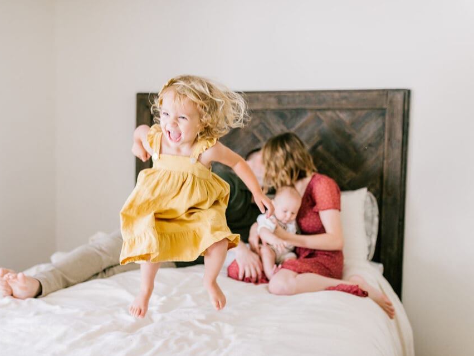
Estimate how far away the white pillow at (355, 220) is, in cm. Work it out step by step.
Edges: (355, 190), (356, 261)
True span ≈ 34.8 cm
Span in pixels = sqrt((356 - 355)^2 + (261 - 190)^2) = 71 px
Focal length ≈ 530 px
Distance from the camera = focal length * true span / span in pixels = 530 * 34.8 / 71 = 259.8 cm
